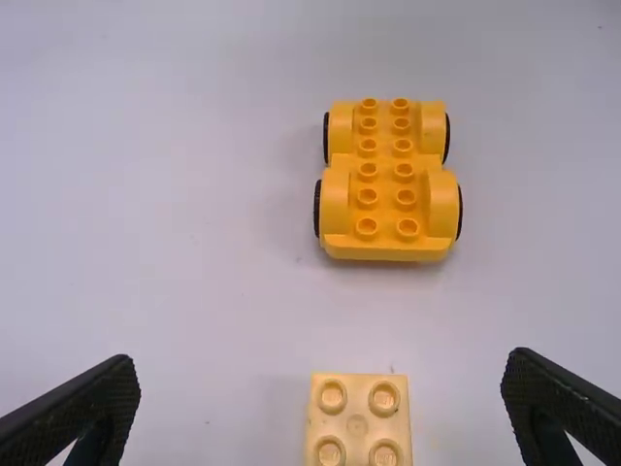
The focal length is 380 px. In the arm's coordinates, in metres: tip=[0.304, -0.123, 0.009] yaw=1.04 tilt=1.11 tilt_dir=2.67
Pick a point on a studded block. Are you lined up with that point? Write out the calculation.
Studded block: at (358, 425)
Spot straight below the gripper: (331, 401)
Gap right in the image ≈ 0.008 m
Gap up in the image ≈ -0.007 m
Image right, in the arm's axes = (cos(yaw), sin(yaw)) = (cos(1.04), sin(1.04)) = (0.506, 0.862)
Image up, in the arm's axes = (-sin(yaw), cos(yaw)) = (-0.862, 0.506)
Move = gap right · image right + gap up · image up = 0.008 · (0.506, 0.862) + (-0.007) · (-0.862, 0.506) = (0.010, 0.003) m
Goal = tip + move = (0.304, -0.123) + (0.010, 0.003) = (0.314, -0.120) m
Distance to move = √(0.010² + 0.003²) = 0.010 m
Lined up (within 0.02 m)? 0.010 < 0.02, so yes
